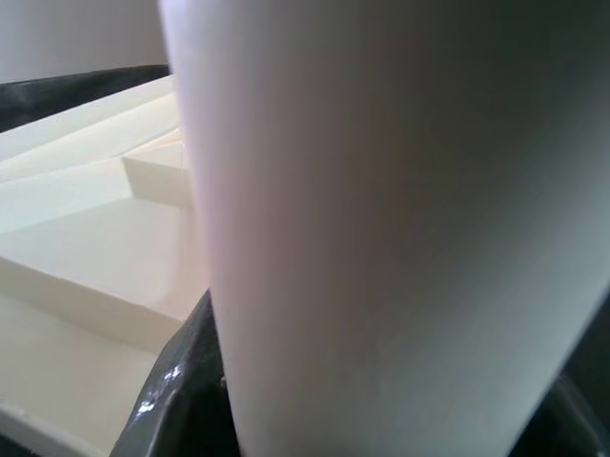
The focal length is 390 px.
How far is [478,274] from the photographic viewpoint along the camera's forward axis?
0.169 feet

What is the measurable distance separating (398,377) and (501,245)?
0.080 feet

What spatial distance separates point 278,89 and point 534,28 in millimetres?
26

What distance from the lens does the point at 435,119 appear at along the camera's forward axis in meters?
0.041

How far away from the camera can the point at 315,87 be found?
0.043m

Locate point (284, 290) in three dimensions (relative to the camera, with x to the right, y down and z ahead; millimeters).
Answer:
(-3, 10, 56)

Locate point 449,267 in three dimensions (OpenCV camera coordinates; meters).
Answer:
(0.019, 0.006, 0.050)

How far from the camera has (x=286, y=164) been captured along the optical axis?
48 mm

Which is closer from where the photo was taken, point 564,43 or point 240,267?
point 564,43

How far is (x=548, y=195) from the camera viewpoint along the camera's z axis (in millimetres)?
46

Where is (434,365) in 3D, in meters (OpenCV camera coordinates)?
(0.019, 0.021, 0.056)

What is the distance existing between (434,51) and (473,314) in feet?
0.116

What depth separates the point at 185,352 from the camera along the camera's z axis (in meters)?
0.061

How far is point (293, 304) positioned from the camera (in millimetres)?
56

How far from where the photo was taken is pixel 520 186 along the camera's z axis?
0.147ft

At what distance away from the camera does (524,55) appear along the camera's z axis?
0.038 metres

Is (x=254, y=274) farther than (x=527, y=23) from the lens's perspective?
Yes
